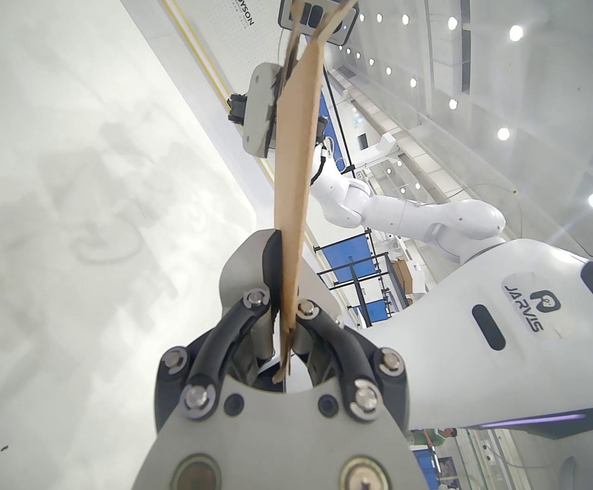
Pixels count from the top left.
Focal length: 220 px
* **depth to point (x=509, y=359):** 27.9 cm
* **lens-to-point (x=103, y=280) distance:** 22.3 cm
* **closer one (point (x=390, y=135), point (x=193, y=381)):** point (x=193, y=381)
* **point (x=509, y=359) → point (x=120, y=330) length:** 48.8 cm
